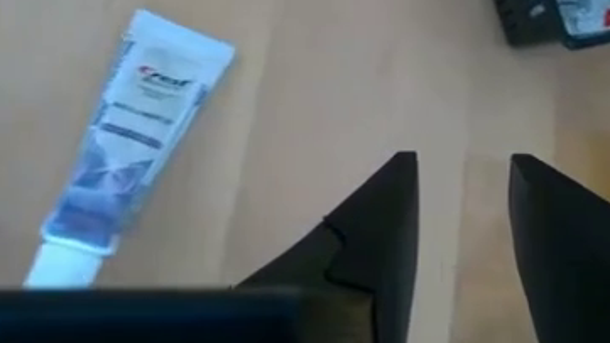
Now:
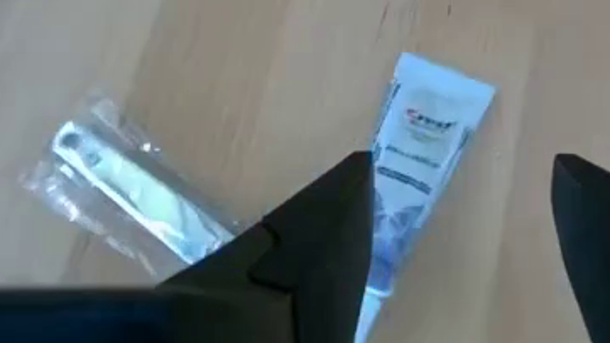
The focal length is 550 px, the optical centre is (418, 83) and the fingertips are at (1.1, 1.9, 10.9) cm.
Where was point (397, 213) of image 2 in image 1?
[122, 169]
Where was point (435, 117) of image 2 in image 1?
[170, 75]
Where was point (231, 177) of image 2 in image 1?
out of view
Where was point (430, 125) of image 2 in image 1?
[164, 83]
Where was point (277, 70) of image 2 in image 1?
out of view
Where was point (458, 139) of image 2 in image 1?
[194, 96]
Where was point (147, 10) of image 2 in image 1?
out of view
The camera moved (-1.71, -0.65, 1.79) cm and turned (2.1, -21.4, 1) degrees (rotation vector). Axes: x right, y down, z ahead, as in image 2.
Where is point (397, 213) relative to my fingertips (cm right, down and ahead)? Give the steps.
Match in image 1: (122, 169)
Lens distortion: small
With the camera's turn undone = (122, 169) rotated by (-2.1, 21.4, -1) degrees = (352, 182)
Disparity in x = 352 - 397 = -45 px
Pixels from centre = 352 - 418 = -66 px
Depth = (focal length * move right - pixels from centre * move ahead) / disparity = (550 * (-1.71) - (-66) * 1.79) / (-45) = (-940.5 - (-118.14)) / (-45) = -822.36 / (-45) = 18.3 cm
Right of the camera = (x - centre x) * depth / focal length = (397 - 418) * 18.3 / 550 = -0.7 cm
Down from the camera = (y - centre y) * depth / focal length = (213 - 83) * 18.3 / 550 = 4.3 cm
From the fingertips = (right, down, depth) - fingertips = (-0.7, 4.3, 18.3) - (1.1, 1.9, 10.9) = (-1.8, 2.4, 7.4) cm
Between the fingers? no
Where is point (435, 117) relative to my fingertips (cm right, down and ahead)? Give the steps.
Match in image 1: (170, 75)
Lens distortion: small
With the camera's turn undone = (170, 75) rotated by (-2.1, 21.4, -1) degrees = (390, 97)
Disparity in x = 390 - 435 = -45 px
Pixels from centre = 390 - 418 = -28 px
Depth = (focal length * move right - pixels from centre * move ahead) / disparity = (550 * (-1.71) - (-28) * 1.79) / (-45) = (-940.5 - (-50.12)) / (-45) = -890.38 / (-45) = 19.8 cm
Right of the camera = (x - centre x) * depth / focal length = (435 - 418) * 19.8 / 550 = 0.6 cm
Down from the camera = (y - centre y) * depth / focal length = (117 - 83) * 19.8 / 550 = 1.2 cm
From the fingertips = (right, down, depth) - fingertips = (0.6, 1.2, 19.8) - (1.1, 1.9, 10.9) = (-0.5, -0.7, 8.9) cm
Between the fingers? no
